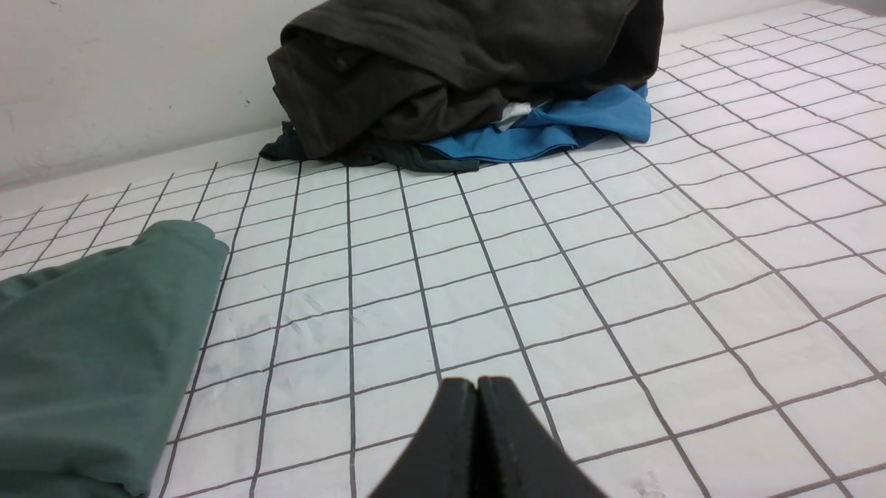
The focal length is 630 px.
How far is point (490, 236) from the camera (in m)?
0.44
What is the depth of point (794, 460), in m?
0.26
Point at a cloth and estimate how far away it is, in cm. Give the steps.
Pixel: (564, 125)
Opposite edges: (428, 145), (650, 110)
Size in the image = √((650 - 428)² + (145 - 110)²) = 225 px
Actual size ≈ 19.5 cm
Distance from the camera = focal length · actual size / size in the image = 630 · 19.5 / 225 = 54.6 cm
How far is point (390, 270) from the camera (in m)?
0.43
